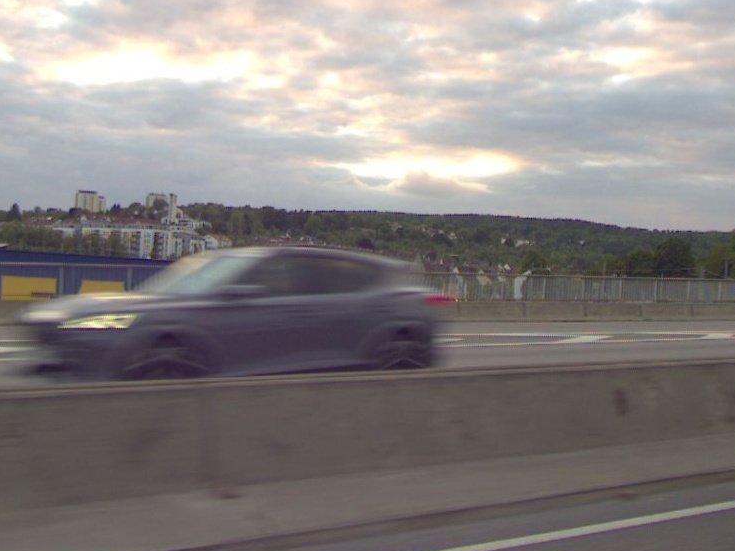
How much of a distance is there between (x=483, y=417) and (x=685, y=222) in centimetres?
291

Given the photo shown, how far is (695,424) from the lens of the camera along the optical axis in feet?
16.1

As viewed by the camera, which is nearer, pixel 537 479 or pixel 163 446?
pixel 163 446

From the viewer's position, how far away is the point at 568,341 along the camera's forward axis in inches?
810

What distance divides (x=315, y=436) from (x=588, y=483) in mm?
2052

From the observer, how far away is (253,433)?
619cm

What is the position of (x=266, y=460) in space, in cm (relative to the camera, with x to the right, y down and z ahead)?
(-65, 112, 616)

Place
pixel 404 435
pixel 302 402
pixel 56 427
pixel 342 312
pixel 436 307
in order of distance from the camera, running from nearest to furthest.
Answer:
pixel 56 427, pixel 302 402, pixel 404 435, pixel 342 312, pixel 436 307

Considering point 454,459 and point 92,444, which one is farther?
point 454,459

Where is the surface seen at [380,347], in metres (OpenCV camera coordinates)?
(0.11, 0.69, 9.86)

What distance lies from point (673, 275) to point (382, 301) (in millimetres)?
33025

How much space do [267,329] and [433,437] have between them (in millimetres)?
2565

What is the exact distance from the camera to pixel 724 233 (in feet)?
15.7

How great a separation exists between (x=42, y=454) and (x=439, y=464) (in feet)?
9.48

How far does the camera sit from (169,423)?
229 inches

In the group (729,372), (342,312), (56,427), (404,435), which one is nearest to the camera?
(729,372)

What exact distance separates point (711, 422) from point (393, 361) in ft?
16.5

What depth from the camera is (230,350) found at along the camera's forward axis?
29.7ft

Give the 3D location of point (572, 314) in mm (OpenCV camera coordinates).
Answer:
(6259, 1176, 31475)

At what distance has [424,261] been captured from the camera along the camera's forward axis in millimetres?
10638

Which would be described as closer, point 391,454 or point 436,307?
point 391,454

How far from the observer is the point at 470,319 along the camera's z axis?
10656 mm

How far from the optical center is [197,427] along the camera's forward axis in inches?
233
